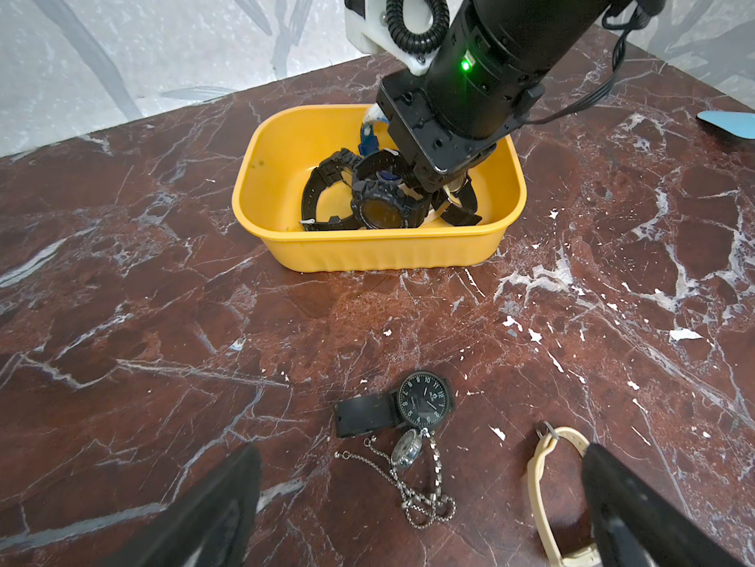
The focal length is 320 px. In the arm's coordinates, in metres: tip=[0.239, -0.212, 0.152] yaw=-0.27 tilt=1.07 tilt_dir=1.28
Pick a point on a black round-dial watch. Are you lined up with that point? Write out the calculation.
Black round-dial watch: pixel (424, 398)
Where the gripper would land if lowered vertically: (416, 491)
Offset right in the image ≈ 0.004 m
Offset up in the image ≈ 0.055 m
Image right, in the arm's axes = (cos(yaw), sin(yaw)) = (cos(-0.27), sin(-0.27)) = (0.964, -0.267)
Image up, in the arm's axes = (-sin(yaw), cos(yaw)) = (0.267, 0.964)
Move = offset right × image right + offset up × image up = 0.004 × (0.964, -0.267) + 0.055 × (0.267, 0.964) = (0.019, 0.052) m
New position = tip + move = (0.239, -0.212) + (0.019, 0.052) = (0.258, -0.160) m
Distance to move = √(0.019² + 0.052²) = 0.055 m
Lined up (within 0.02 m)? 0.055 ≥ 0.02, so no
